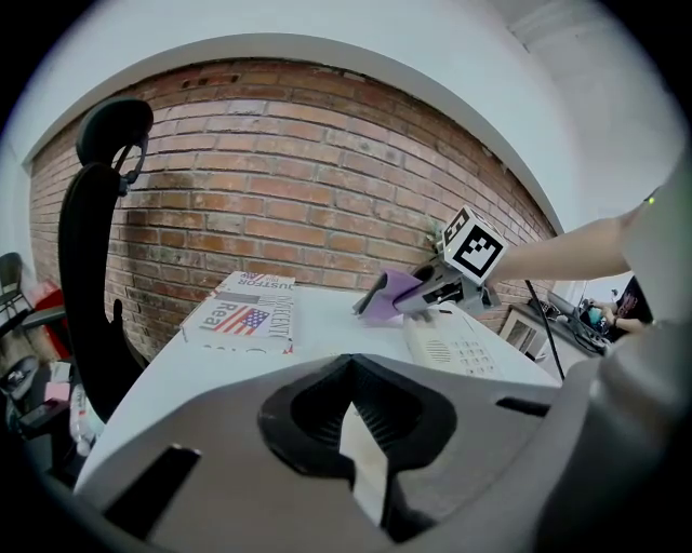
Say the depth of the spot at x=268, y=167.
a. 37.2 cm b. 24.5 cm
a
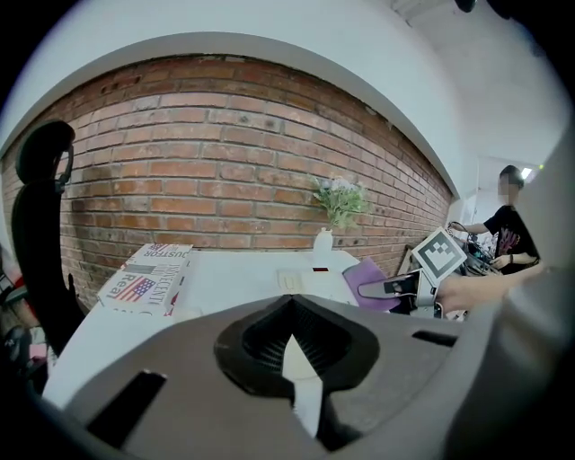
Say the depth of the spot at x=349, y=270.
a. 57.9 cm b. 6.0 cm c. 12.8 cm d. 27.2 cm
d
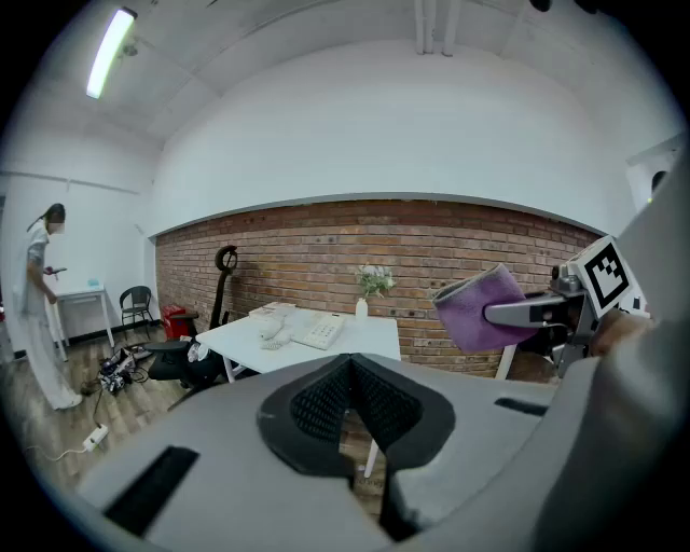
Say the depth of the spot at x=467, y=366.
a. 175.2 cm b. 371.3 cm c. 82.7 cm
c
